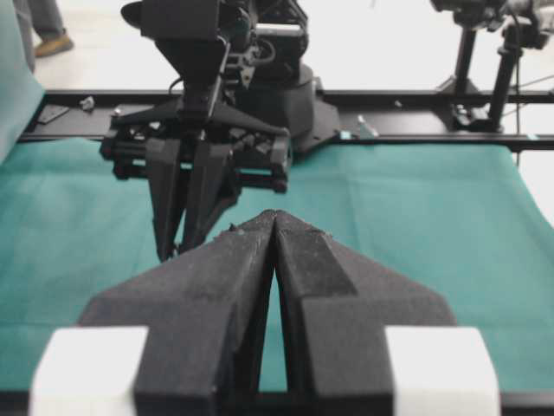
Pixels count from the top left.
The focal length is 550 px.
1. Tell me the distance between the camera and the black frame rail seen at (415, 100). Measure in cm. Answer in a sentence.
The camera sees the black frame rail seen at (415, 100) at a depth of 79.8 cm.
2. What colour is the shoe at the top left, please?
Brown
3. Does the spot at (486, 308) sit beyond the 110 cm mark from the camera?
No.
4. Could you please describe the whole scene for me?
A wrist or gripper camera looks across a flat surface covered in teal cloth, with dark gripper fingers reaching in from the bottom edge. A black robot arm with its own gripper stands over the cloth towards the left, and parts of another black device are visible at the upper right. A black rail runs along the far edge, and part of a person's leg and a brown shoe can be seen at the top left.
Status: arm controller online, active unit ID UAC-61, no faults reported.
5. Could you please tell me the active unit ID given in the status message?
UAC-61
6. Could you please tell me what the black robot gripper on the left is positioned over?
The cloth-covered surface
